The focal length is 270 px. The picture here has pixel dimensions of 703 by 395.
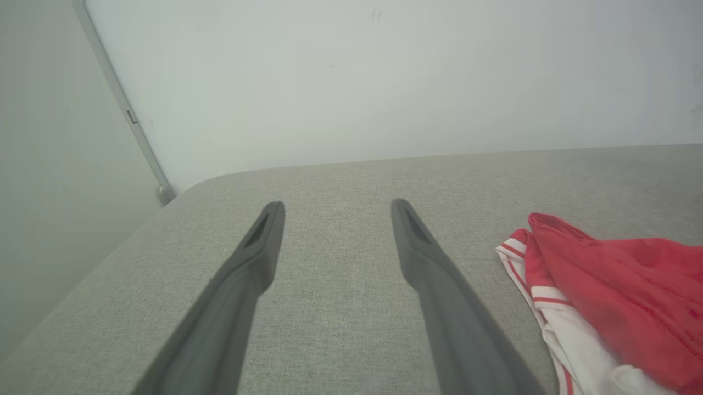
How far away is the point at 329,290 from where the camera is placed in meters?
0.251

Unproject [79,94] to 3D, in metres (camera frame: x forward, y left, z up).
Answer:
(0.577, 0.616, 0.211)

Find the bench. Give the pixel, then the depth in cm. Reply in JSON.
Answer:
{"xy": [340, 307], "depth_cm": 23.4}

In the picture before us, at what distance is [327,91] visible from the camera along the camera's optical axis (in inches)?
25.33

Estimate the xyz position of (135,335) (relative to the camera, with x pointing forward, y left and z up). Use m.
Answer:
(0.233, 0.196, -0.134)

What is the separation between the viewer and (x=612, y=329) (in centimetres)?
16.0

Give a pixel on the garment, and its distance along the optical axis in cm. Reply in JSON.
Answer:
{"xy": [620, 285], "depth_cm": 17.2}

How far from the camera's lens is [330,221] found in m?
0.340

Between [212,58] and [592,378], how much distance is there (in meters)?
0.796

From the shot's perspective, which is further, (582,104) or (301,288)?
(582,104)

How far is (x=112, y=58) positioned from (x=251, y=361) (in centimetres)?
82.3

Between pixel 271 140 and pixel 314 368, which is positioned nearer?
pixel 314 368

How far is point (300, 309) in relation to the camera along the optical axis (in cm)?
23.6

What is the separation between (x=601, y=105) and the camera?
1.972 feet

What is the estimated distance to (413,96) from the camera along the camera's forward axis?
630 mm

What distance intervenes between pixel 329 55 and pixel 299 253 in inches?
18.99

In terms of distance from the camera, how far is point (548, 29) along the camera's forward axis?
1.771 ft

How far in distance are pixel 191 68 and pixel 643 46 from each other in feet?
3.341
